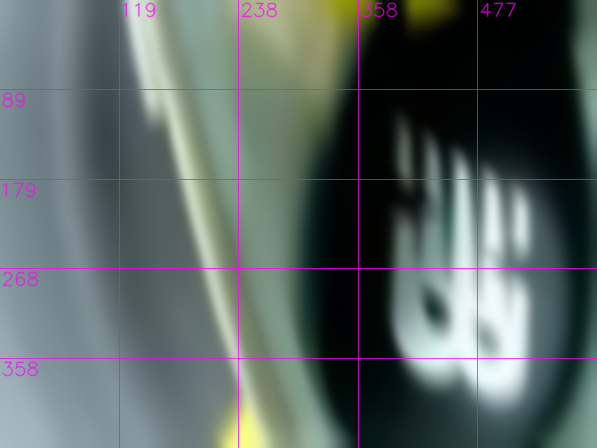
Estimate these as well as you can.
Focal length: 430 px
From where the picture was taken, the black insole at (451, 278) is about 3.9 inches away.
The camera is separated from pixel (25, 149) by 5.7 inches.
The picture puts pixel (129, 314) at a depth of 5.7 inches.
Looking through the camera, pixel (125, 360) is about 5.8 inches away.
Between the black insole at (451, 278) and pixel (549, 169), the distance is 1.5 inches.
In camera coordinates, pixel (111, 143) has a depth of 5.5 inches.
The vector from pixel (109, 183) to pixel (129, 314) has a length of 1.8 inches.
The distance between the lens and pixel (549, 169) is 3.7 inches.
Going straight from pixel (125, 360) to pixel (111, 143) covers 3.1 inches.
